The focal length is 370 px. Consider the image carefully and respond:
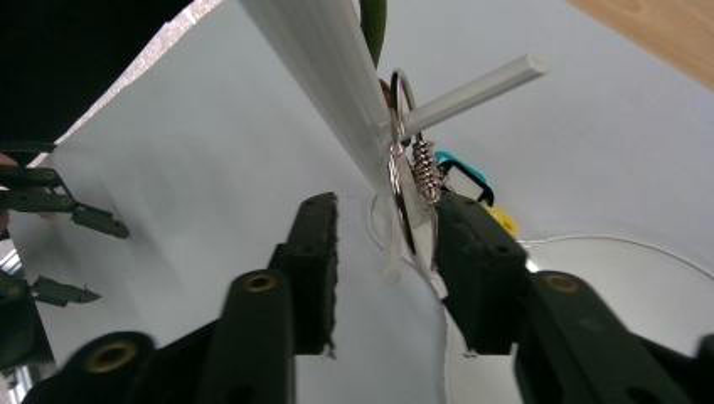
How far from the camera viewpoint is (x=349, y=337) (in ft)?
0.825

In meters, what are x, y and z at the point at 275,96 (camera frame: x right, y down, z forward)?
(-0.071, -0.092, 0.319)

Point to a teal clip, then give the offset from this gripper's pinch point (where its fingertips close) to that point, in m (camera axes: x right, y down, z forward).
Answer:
[477, 174], offset (0.075, -0.026, 0.141)

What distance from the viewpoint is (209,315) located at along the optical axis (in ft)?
0.934

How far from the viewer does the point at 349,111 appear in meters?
0.102

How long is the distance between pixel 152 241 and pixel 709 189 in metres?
0.403

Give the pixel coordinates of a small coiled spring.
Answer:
(426, 169)

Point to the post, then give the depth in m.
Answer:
(325, 58), 0.080 m

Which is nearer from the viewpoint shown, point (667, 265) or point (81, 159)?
point (667, 265)

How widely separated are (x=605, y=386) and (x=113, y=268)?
371mm

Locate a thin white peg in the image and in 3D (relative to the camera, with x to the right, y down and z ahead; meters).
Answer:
[470,86], at (0.033, -0.033, 0.106)

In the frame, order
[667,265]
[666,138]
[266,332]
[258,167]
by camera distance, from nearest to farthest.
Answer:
[266,332], [667,265], [666,138], [258,167]

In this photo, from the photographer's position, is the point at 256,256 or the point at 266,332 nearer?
the point at 266,332

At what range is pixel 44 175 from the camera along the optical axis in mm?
261

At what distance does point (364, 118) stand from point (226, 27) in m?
0.315

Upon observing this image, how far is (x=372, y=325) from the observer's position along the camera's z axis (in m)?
0.249

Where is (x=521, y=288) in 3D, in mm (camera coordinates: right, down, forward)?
(33, 18, 73)

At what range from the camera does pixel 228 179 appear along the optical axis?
31.2 cm

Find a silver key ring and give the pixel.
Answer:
[406,192]

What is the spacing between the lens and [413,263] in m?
0.250

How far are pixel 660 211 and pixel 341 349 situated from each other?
0.219 m

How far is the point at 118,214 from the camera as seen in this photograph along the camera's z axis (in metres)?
0.335
